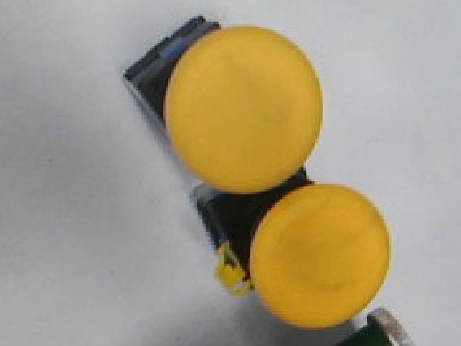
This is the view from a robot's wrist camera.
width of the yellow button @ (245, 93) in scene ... 3.8 centimetres
